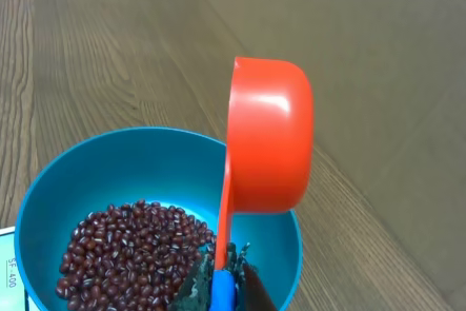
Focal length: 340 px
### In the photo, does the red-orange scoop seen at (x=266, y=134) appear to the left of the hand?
No.

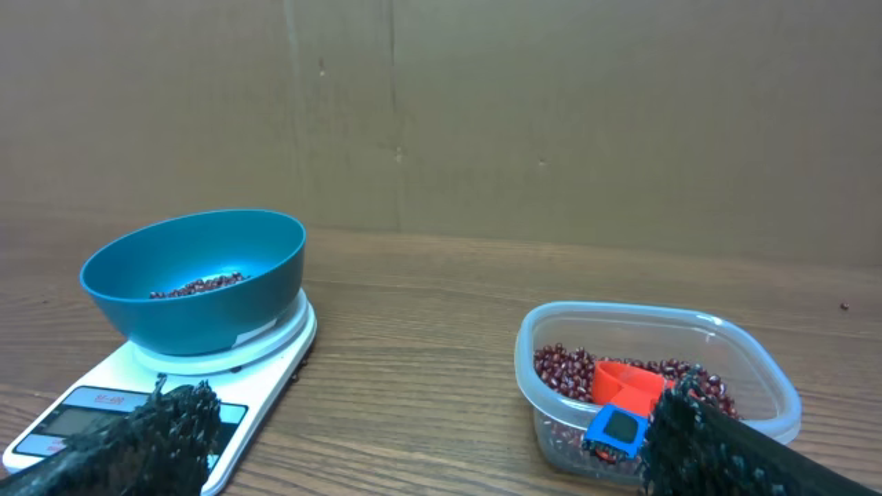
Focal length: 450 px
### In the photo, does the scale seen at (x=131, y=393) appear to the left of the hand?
Yes.

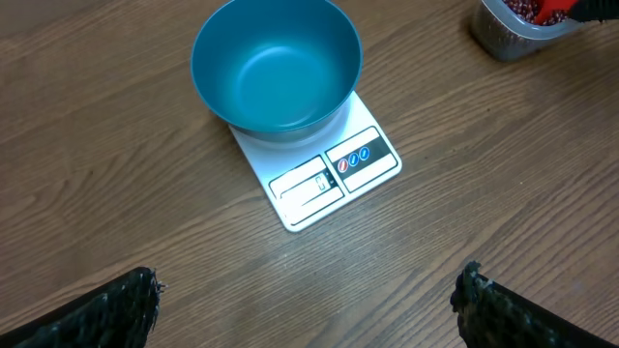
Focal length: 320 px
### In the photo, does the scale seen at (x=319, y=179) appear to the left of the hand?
No.

